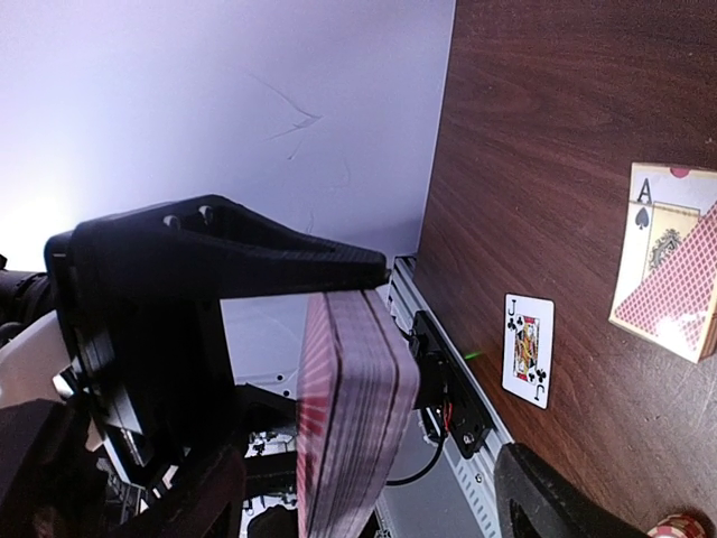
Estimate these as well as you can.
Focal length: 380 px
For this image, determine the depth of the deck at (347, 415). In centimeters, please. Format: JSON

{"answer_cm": 6.5}

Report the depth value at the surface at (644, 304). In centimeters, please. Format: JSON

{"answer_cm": 16.3}

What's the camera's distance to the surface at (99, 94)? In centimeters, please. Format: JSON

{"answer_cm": 37.0}

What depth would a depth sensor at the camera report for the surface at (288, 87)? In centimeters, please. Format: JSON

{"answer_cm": 42.8}

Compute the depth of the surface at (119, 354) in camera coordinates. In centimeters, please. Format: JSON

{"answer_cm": 9.2}

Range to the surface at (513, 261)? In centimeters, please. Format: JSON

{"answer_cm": 31.2}

